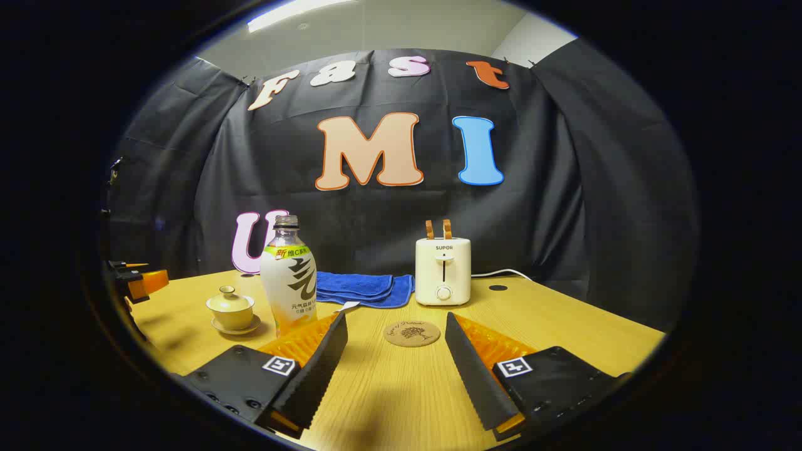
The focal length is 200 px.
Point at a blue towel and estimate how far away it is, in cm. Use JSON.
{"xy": [402, 282], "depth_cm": 61.5}
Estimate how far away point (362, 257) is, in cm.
75.3
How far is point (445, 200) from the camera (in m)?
0.702
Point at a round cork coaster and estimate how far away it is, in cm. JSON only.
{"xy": [410, 334], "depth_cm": 31.1}
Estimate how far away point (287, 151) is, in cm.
70.6
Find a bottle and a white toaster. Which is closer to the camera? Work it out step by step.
Bottle: at (288, 265), depth ≈ 18.4 cm
White toaster: at (441, 254), depth ≈ 44.9 cm
Depths: 18.4 < 44.9
Closer to the camera: bottle
